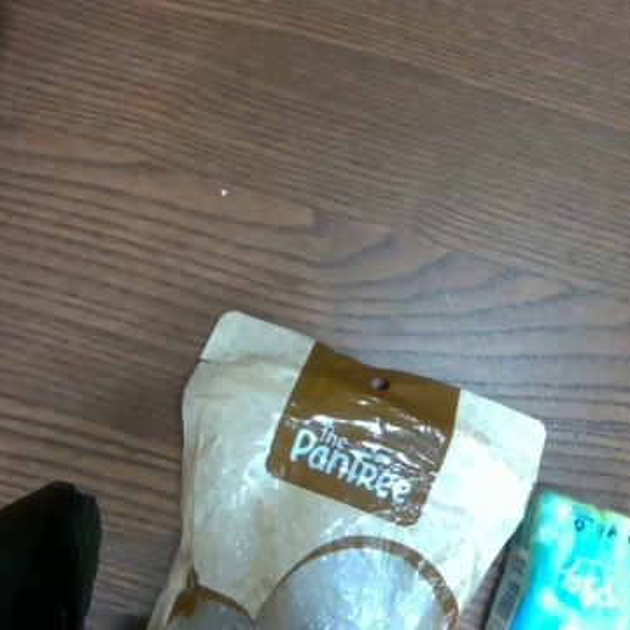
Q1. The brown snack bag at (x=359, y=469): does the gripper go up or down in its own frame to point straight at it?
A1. Down.

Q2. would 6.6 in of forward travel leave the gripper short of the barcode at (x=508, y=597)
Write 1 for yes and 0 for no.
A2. 0

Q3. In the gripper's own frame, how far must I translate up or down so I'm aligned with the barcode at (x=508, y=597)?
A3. Down by 13.9 cm.

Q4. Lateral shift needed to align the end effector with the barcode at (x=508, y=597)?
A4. Right by 6.1 cm.

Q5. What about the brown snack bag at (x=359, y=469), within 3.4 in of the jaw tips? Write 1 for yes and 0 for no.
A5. 0

